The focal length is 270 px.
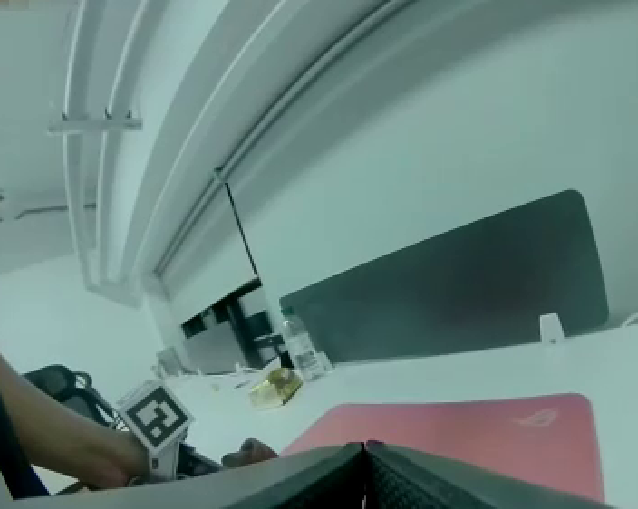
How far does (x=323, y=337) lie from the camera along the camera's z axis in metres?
0.76

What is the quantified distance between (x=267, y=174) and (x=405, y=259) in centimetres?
91.2

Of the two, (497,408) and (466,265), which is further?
(466,265)

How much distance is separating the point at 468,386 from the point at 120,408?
19.11 inches

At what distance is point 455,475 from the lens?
6.0cm

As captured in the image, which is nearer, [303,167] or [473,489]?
[473,489]

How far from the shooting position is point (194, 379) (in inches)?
61.02

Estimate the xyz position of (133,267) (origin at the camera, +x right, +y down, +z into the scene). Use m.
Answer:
(-1.991, 0.075, 2.746)

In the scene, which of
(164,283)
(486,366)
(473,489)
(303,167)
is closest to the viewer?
(473,489)

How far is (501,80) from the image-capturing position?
576mm

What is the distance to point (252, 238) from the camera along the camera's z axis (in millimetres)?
1432

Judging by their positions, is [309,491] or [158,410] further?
[158,410]

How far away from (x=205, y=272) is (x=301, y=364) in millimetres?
1417

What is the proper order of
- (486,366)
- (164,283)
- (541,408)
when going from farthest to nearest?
(164,283) → (486,366) → (541,408)

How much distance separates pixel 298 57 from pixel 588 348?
1.22 meters

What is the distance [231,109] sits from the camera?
114.2cm

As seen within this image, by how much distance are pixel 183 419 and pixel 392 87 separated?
960 millimetres

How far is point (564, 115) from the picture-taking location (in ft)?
1.58

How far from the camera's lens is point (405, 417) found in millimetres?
362

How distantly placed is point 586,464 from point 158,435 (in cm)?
43.9

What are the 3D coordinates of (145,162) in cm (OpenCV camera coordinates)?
(-101.9, -56.3, 152.5)

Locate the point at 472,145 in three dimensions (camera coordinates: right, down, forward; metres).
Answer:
(0.399, -0.309, 0.660)

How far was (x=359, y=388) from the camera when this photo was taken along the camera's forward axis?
54.8cm
